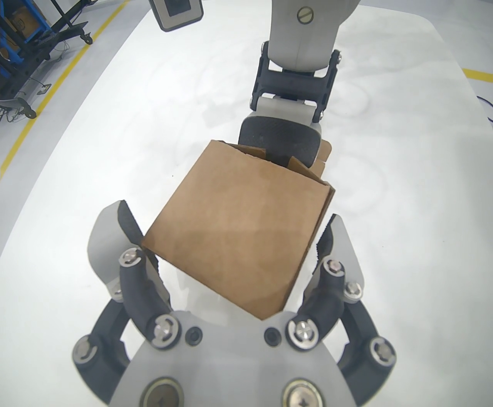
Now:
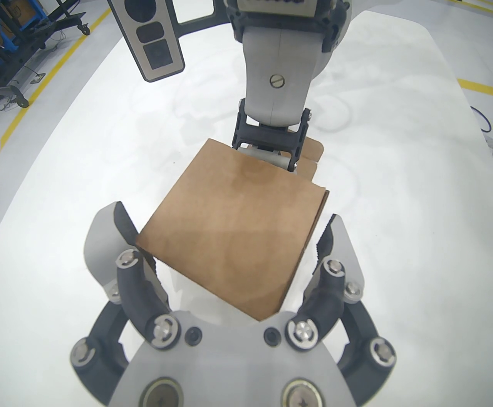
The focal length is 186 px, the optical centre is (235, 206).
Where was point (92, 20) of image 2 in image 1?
[94, 29]
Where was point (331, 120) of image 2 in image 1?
[340, 110]
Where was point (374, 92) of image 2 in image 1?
[384, 81]
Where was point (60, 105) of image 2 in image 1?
[67, 113]
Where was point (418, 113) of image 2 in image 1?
[431, 101]
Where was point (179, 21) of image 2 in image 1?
hidden
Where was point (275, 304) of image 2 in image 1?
on the gripper
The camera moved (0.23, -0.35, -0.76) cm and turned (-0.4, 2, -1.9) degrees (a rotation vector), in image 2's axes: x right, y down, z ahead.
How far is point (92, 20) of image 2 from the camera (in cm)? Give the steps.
Match in image 1: (94, 29)
Lens distortion: too large to triangulate
Depth: about 170.1 cm
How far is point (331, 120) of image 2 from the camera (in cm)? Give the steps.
Match in image 1: (340, 110)
Lens distortion: small
Corrected for the turn = (340, 110) rotated by (0.4, -2, 1.9) degrees = (335, 114)
Parallax in y = 114 - 120 = -6 px, too small to triangulate
Depth: about 22.7 cm
